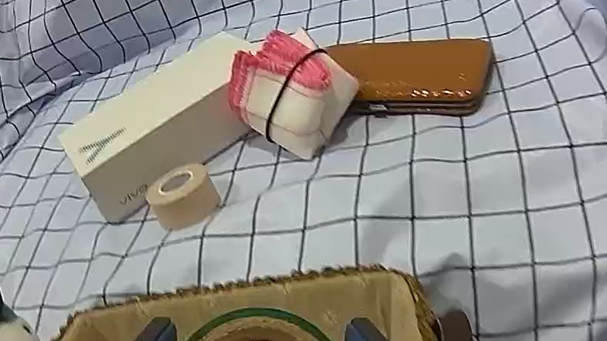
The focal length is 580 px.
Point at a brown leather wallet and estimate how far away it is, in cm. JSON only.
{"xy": [414, 76], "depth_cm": 42.1}
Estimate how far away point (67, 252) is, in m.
0.446
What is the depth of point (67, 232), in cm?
47.0
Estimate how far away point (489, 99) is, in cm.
39.3
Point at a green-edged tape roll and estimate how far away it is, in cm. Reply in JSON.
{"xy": [238, 328], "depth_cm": 12.6}
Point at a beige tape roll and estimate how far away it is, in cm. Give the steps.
Location: (181, 198)
Edges: (154, 212), (211, 182)
Size in the image = sqrt((211 - 154)**2 + (212 - 182)**2) = 64 px
True size ~ 4.6 cm
Depth = focal length * true size / size in the image = 580 * 4.6 / 64 = 41.7 cm
